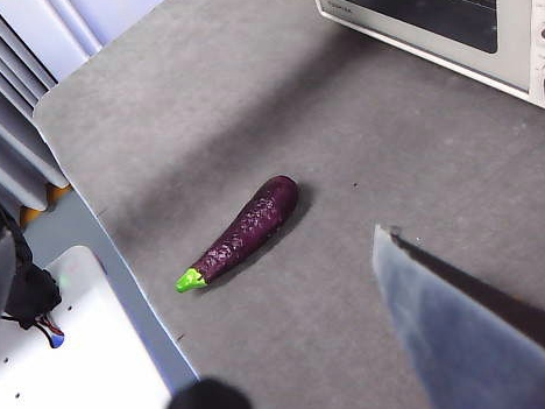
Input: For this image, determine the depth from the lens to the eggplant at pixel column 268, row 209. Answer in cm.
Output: 55.4 cm
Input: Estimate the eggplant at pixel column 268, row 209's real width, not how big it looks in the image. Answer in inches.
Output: 1.4 in
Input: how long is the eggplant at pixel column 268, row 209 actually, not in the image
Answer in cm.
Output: 15.1 cm
